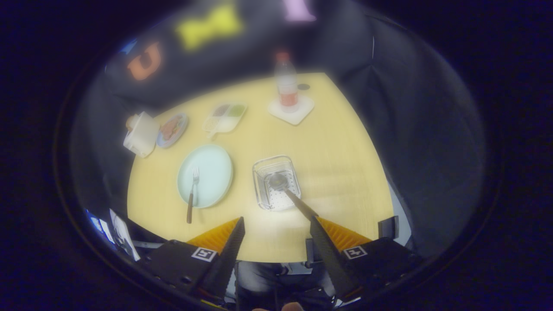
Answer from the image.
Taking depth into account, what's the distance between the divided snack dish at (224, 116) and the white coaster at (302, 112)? 0.284 m
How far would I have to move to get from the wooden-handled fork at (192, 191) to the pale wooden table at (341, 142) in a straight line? 0.449 m
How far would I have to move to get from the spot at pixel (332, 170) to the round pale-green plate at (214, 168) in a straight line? 0.326 m
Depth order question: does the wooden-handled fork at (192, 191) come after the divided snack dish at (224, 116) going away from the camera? no
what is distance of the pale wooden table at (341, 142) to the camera 0.361 m
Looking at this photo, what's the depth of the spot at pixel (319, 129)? 0.392 m
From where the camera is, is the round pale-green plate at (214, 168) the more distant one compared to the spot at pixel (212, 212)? yes
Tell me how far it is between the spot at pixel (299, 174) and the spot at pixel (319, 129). 0.168 m
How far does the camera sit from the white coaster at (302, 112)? 0.425 m
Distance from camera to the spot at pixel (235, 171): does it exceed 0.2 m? yes
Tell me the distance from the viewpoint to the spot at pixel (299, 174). 0.336 m
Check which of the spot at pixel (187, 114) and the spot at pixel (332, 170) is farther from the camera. the spot at pixel (187, 114)
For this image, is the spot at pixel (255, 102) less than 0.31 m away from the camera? no
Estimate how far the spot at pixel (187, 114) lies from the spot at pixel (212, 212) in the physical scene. 0.578 m
